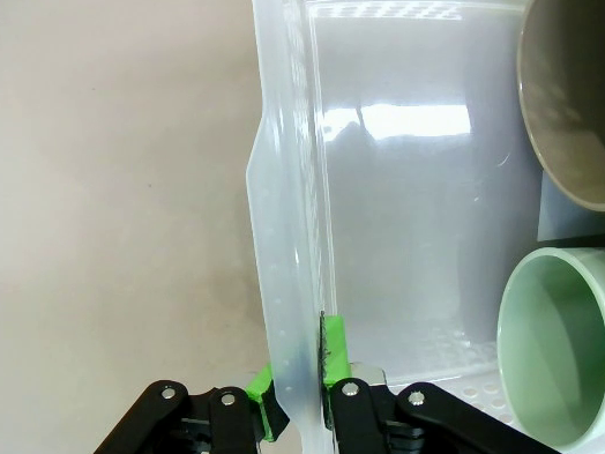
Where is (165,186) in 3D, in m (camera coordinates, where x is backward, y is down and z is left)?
(-0.183, -0.018, 0.062)

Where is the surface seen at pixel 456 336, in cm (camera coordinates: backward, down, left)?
(-20.1, 5.7, -7.9)

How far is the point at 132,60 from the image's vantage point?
0.165 metres

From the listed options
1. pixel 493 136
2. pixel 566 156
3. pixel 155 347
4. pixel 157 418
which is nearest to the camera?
pixel 157 418

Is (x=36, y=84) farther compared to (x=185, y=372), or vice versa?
(x=185, y=372)

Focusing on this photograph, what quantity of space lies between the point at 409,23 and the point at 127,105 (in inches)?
5.11

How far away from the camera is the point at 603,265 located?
127 millimetres

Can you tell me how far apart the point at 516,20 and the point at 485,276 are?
0.409ft

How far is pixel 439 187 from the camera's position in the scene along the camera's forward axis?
181mm

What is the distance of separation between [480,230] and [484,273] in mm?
22

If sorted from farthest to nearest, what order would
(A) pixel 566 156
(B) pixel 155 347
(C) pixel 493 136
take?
(B) pixel 155 347
(C) pixel 493 136
(A) pixel 566 156

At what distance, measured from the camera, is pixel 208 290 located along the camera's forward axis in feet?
0.648

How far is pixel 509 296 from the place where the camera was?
18.0 centimetres

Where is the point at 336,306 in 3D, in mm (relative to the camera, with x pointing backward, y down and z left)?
(-195, 38, -16)

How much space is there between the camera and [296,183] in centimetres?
10.8

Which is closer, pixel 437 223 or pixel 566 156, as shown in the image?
pixel 566 156

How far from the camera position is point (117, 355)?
8.36 inches

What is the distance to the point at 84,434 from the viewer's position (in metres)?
0.236

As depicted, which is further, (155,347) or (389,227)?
(155,347)

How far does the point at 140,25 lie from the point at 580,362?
0.256 m

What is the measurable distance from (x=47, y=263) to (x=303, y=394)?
6.32 inches

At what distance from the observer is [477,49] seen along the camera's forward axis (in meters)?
0.165

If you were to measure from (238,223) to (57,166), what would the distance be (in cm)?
9.6
